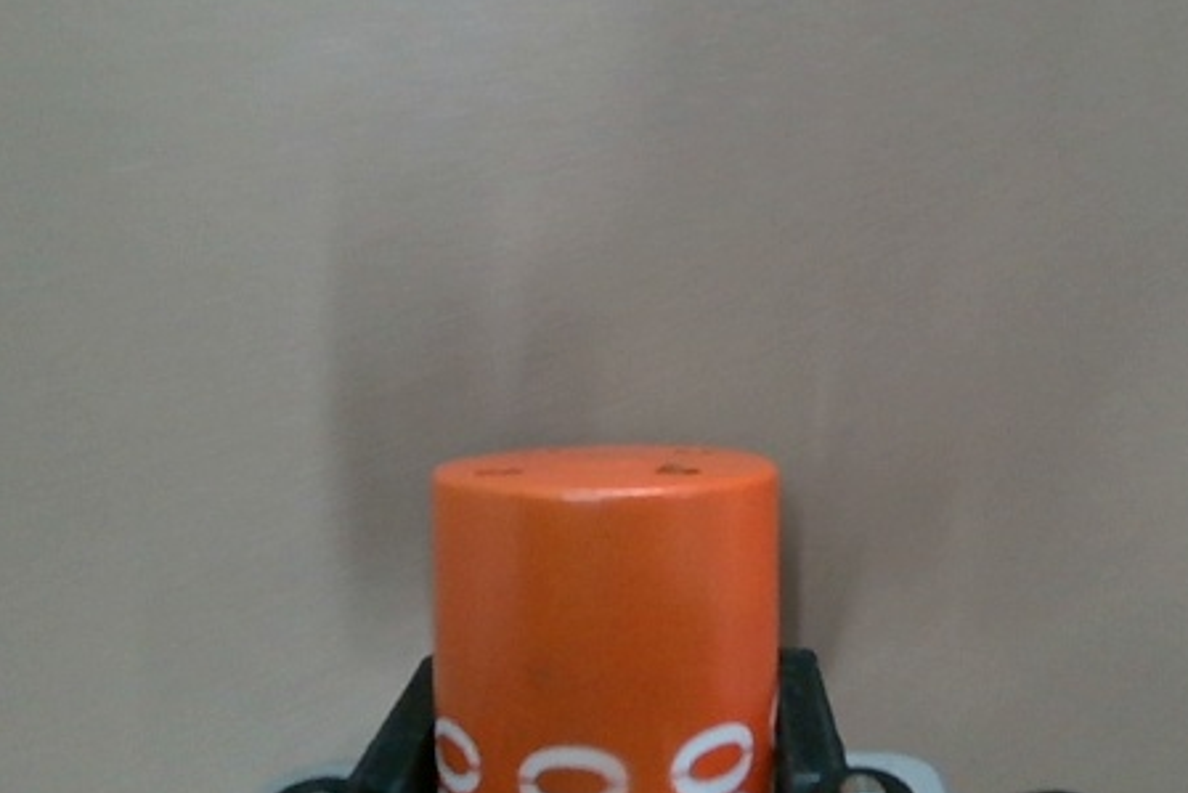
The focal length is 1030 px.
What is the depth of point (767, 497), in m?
0.134
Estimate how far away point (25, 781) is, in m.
0.160
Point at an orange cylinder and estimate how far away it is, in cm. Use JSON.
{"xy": [603, 574], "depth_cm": 11.7}
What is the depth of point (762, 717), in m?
0.130
